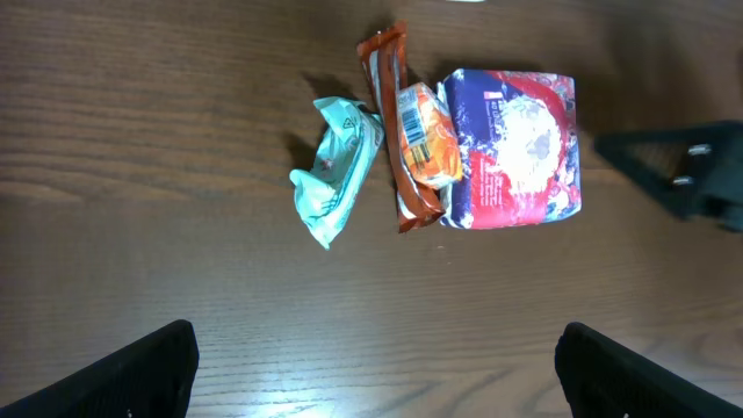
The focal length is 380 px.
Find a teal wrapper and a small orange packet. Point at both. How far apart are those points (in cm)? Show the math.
Teal wrapper: at (326, 186), depth ≈ 27.8 cm
Small orange packet: at (430, 149), depth ≈ 27.9 cm
Difference in the image plane ≈ 8.1 cm
Depth difference = 27.9 - 27.8 = 0.1 cm
Total distance = √(difference in the image plane² + depth difference²) = √(8.1² + 0.1²) = 8.1 cm
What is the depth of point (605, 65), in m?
0.41
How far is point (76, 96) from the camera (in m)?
0.28
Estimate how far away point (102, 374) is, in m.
0.07
